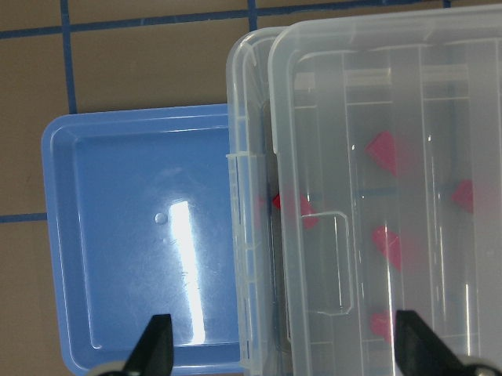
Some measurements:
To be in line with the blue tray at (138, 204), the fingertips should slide 0.163 m left.
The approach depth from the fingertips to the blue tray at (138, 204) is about 0.312 m.
